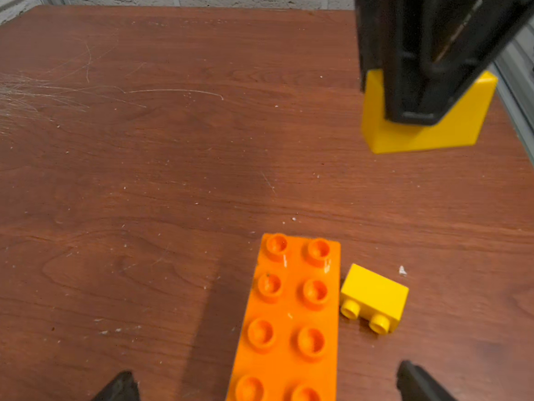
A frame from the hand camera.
[request] If I wanted my jaws lined up with the held yellow brick at x=468, y=120, how far would I slide sideways? No need to be exact.
[reply] 6 cm right
[request] Vertically, in the tool's frame, how far is it from the tool tip's line to the held yellow brick at x=468, y=120? No need to be exact.
[reply] 7 cm up
[request] How much does the wrist need to advance for the fingertips to be even with the held yellow brick at x=468, y=120? No need to be exact.
[reply] about 3 cm
